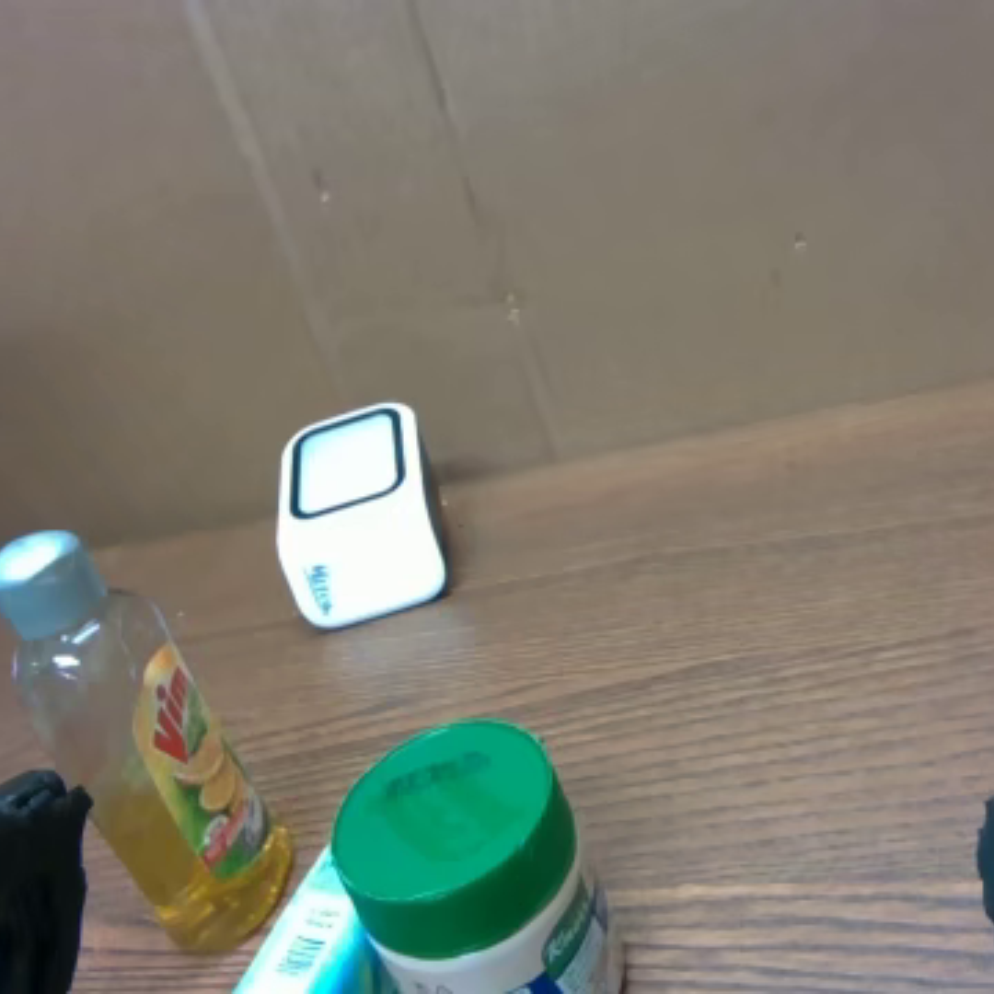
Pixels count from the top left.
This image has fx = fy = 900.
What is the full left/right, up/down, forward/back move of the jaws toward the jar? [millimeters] left by 27 millimetres, down by 112 millimetres, forward by 105 millimetres
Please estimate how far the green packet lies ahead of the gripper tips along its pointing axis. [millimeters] approx. 113 millimetres
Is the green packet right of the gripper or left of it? left
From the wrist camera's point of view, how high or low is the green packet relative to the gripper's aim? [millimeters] down by 159 millimetres
